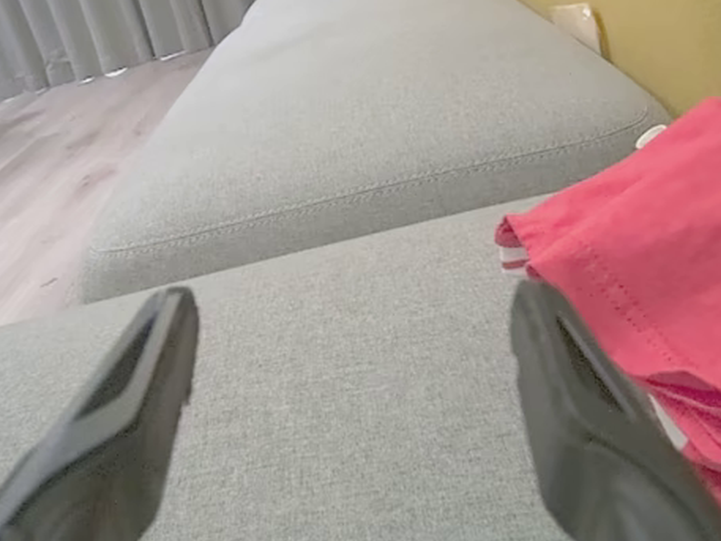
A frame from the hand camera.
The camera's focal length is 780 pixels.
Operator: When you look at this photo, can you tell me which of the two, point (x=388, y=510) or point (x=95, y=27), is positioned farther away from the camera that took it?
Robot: point (x=95, y=27)
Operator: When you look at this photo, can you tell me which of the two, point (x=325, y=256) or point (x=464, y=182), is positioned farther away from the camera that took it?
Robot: point (x=464, y=182)
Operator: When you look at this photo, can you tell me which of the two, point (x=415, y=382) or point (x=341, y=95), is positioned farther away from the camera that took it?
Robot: point (x=341, y=95)
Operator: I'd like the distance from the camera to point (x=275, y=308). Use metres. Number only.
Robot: 0.398
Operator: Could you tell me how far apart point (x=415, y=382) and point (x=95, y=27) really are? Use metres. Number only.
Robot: 3.887
